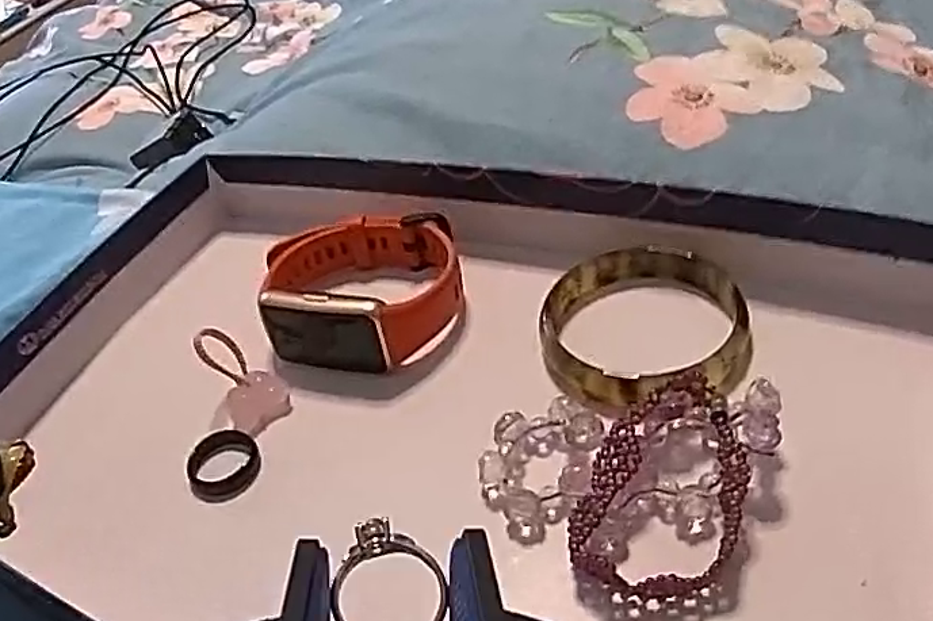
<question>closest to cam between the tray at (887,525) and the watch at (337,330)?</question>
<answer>The tray is closest.</answer>
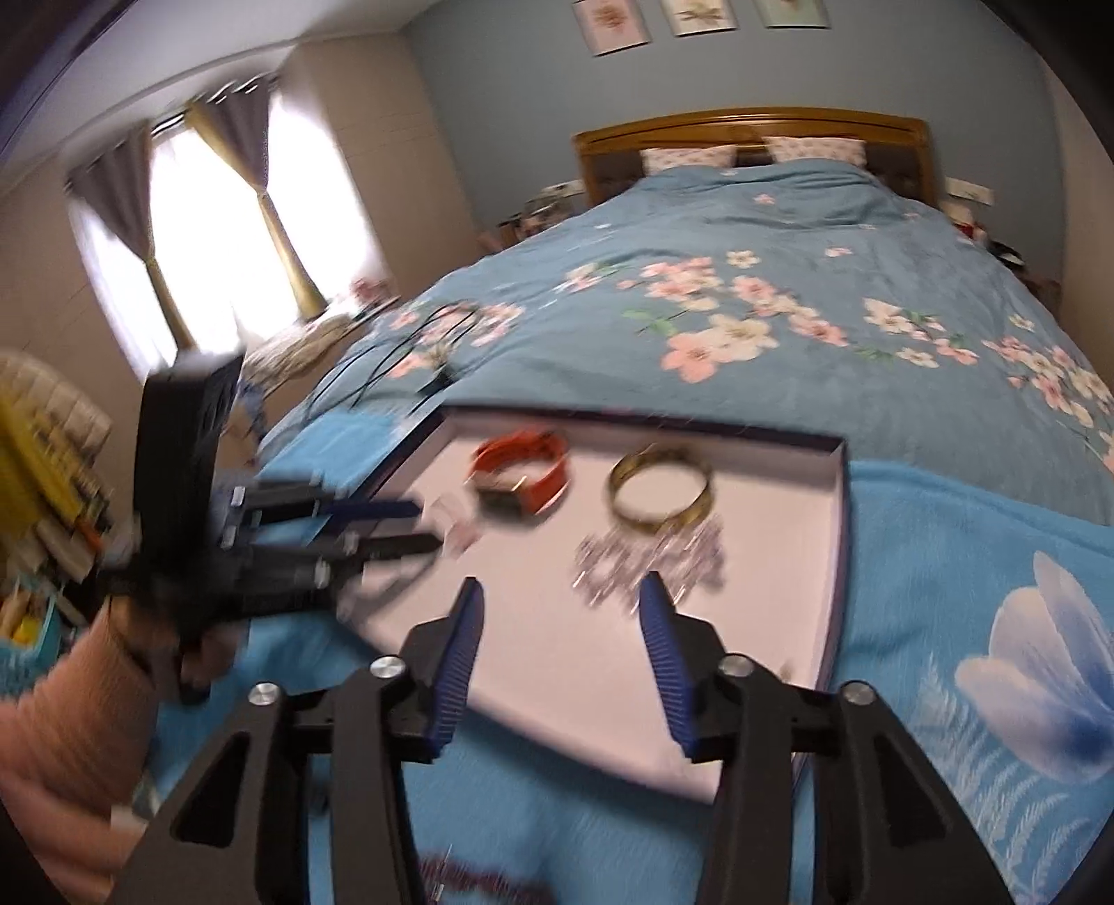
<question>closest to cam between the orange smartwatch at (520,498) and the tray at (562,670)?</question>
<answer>The tray is closest.</answer>
